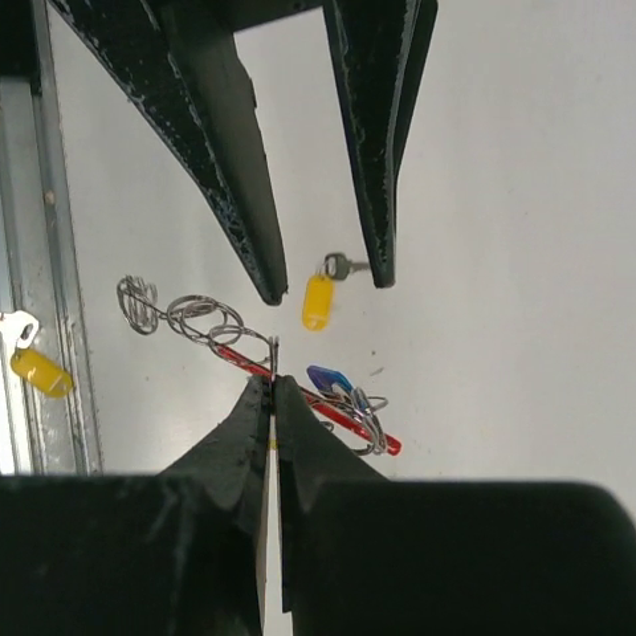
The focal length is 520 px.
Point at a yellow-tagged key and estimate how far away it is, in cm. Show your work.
Pixel: (28, 363)
Edge pixels: (14, 352), (68, 393)
Size in pixels = √((68 - 14)² + (393 - 352)²) = 68 px
Actual size ≈ 4.9 cm
Distance = focal length · actual size / size in pixels = 520 · 4.9 / 68 = 37.5 cm
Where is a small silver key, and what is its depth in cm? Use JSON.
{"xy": [16, 325], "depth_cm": 38.3}
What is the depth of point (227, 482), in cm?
7.2
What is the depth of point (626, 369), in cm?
51.2
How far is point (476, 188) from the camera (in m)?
0.483
